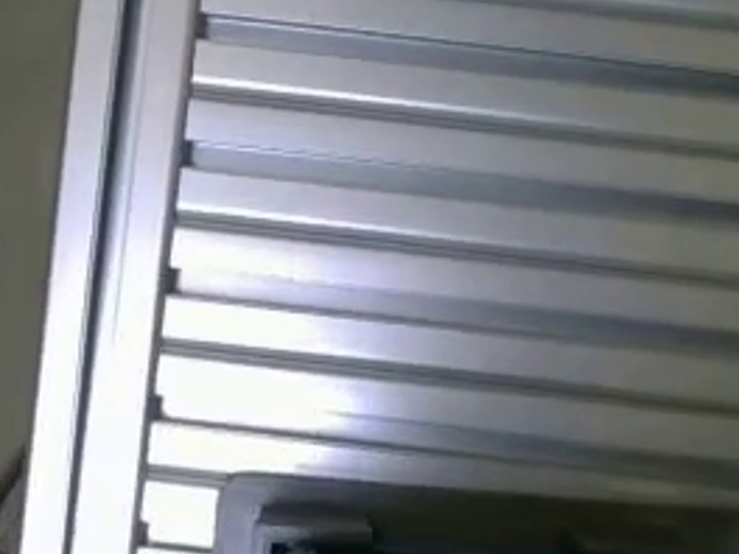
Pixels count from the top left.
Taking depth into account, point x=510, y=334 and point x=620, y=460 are 5.2 centimeters apart.
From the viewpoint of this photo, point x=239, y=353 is 34.6 centimeters away.
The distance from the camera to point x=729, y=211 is 35.2 centimeters.
